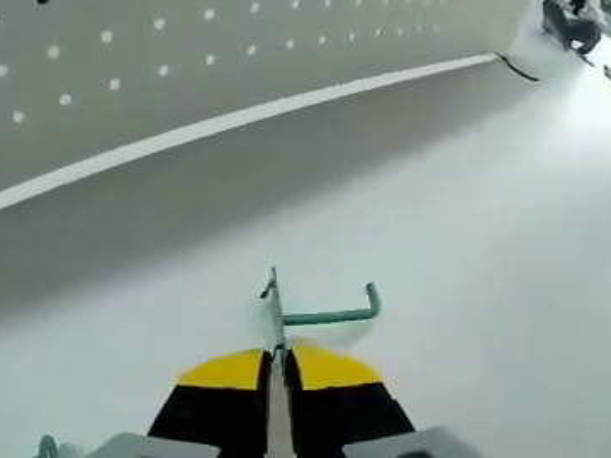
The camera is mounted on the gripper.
For this image, determine the depth of the small green metal hook at column 335, row 316. No need to be exact. Spell it out. Six inches
Which is the more distant of the spot at column 538, row 151 and the spot at column 85, row 265? The spot at column 538, row 151
What's the distance from my viewpoint to the spot at column 218, row 255? No need to be exact. Spell it out. Six inches
